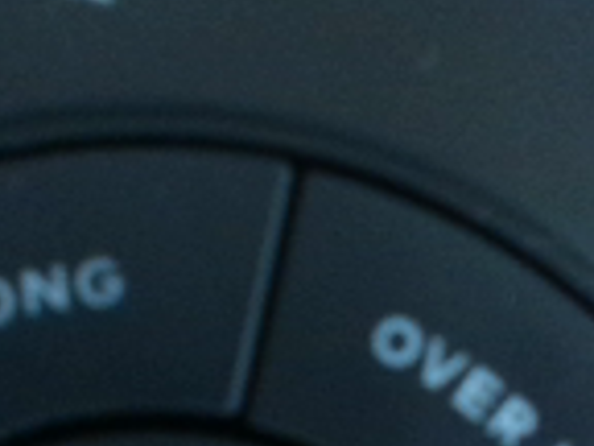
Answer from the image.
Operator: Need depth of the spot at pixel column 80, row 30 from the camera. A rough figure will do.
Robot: Approximately 6 cm.
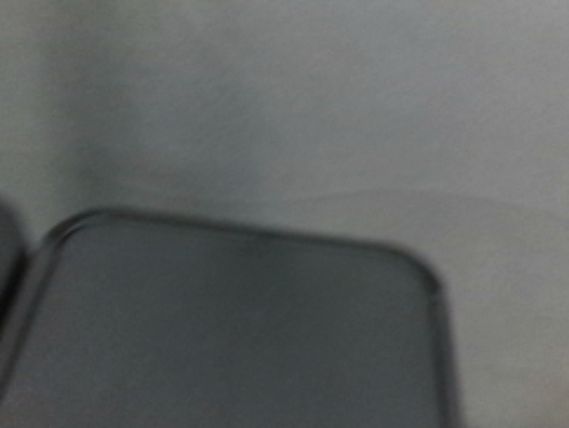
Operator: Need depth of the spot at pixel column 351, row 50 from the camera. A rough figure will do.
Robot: Approximately 34 cm.
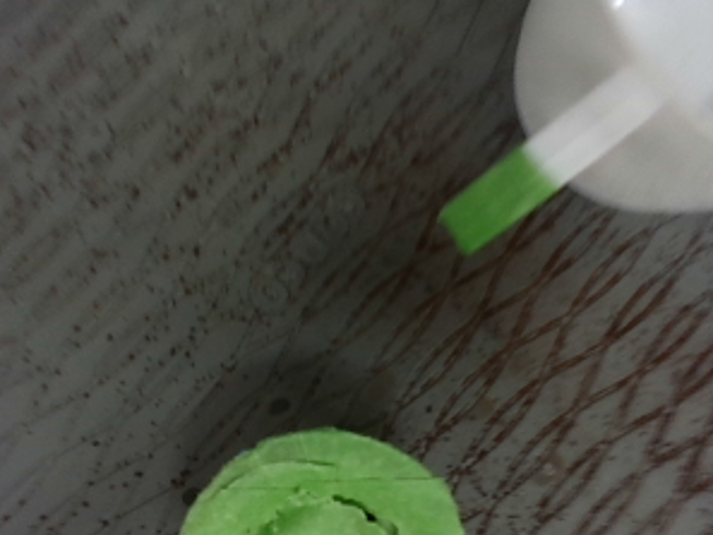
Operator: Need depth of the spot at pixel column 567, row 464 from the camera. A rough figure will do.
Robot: Approximately 16 cm.
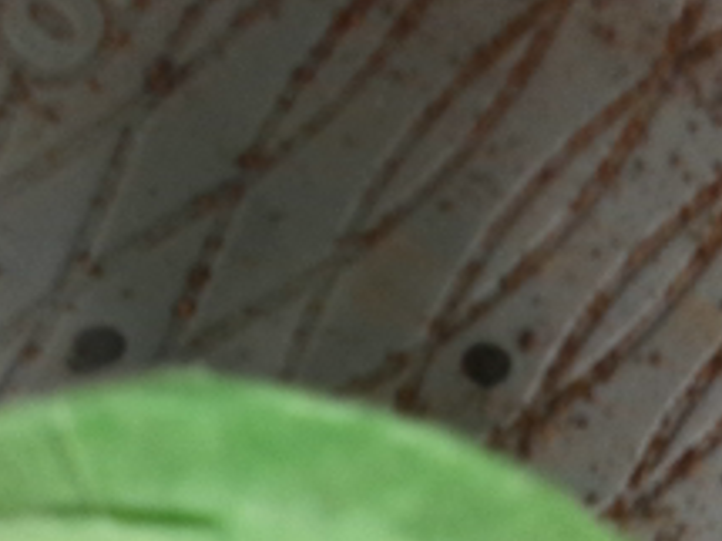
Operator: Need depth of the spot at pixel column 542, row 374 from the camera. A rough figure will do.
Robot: Approximately 8 cm.
